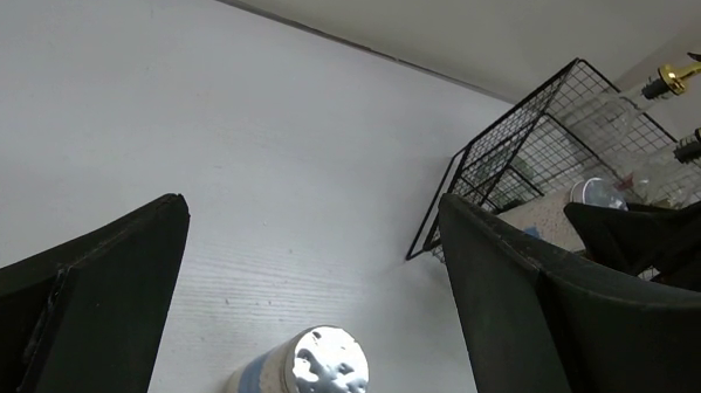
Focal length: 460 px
* **end effector lateral offset to the silver-lidded jar located at x=309, y=380:** Left: 0.7 cm
* **the silver-lidded jar located at x=309, y=380 distance from lens:** 28.8 cm
